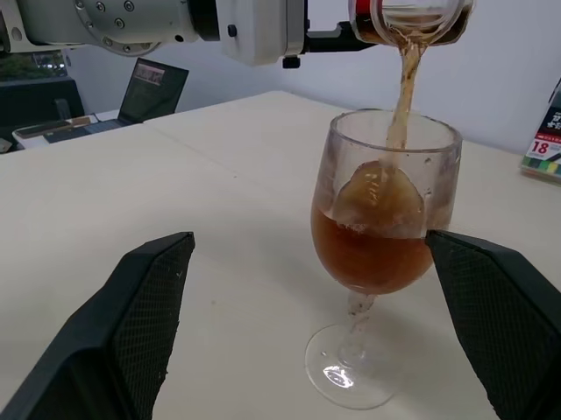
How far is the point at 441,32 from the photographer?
14.5 centimetres

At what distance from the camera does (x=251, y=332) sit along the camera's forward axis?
0.275m

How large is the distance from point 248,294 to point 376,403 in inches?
5.27

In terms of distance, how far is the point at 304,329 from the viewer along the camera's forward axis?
277 millimetres

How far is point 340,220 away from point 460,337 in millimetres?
76

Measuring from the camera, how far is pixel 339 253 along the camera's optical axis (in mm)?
160

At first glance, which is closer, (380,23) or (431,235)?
(431,235)

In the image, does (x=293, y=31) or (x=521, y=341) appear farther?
(x=293, y=31)

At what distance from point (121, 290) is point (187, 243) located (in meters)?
0.033

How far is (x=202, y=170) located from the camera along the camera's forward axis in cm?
52.7

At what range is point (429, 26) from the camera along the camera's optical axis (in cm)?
14.4

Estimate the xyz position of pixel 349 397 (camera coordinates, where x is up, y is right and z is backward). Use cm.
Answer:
(-12.6, 4.9, -23.1)

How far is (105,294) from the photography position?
6.5 cm

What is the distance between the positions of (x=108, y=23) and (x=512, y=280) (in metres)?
0.241

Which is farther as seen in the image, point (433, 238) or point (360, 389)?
point (360, 389)

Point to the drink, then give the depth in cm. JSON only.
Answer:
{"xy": [402, 101], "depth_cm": 15.8}

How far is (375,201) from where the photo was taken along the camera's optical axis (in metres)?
0.145

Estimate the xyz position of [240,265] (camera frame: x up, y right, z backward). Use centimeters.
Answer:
(-5.4, -3.5, -34.3)
